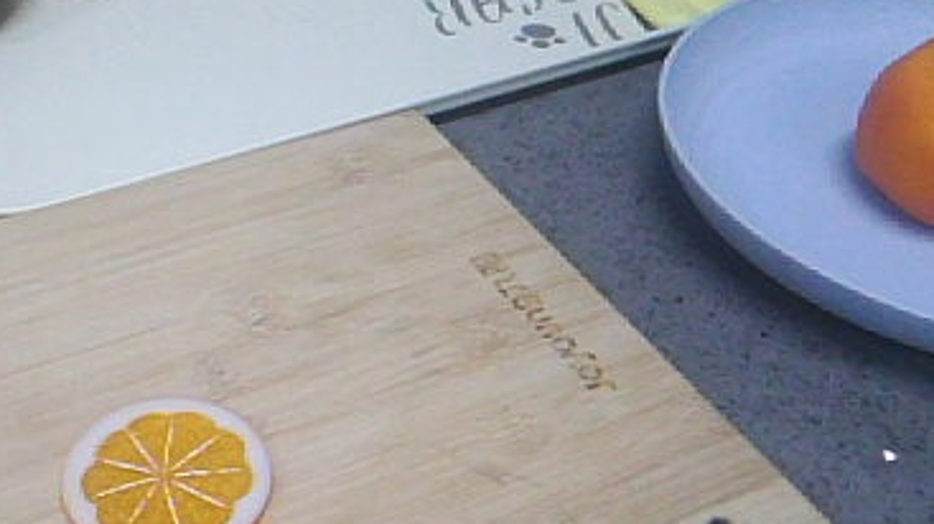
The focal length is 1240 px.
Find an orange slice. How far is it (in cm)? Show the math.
Location: (166, 484)
Edges: (62, 483), (271, 483)
Size in pixels = 271 − 62 = 209 px
Real size ≈ 5.7 cm
Distance = focal length × real size ÷ size in pixels = 1240 × 5.7 ÷ 209 = 33.8 cm
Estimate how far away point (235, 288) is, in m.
0.402
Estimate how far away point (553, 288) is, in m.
0.403
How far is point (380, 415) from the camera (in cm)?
36.5
